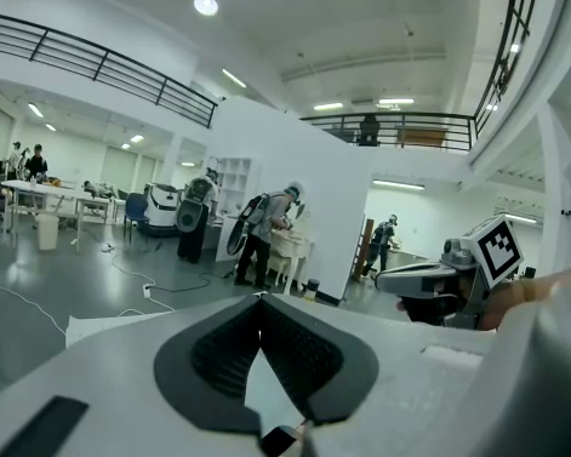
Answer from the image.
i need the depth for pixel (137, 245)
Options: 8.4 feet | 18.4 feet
8.4 feet
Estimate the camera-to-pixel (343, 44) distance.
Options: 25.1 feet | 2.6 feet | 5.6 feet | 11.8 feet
11.8 feet
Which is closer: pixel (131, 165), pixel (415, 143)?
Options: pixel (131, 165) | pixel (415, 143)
pixel (415, 143)
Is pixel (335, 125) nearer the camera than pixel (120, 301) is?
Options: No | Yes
No
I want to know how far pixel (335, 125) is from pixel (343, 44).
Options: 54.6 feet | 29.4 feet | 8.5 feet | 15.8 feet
8.5 feet
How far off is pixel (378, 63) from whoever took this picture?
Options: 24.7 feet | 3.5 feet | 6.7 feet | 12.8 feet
12.8 feet
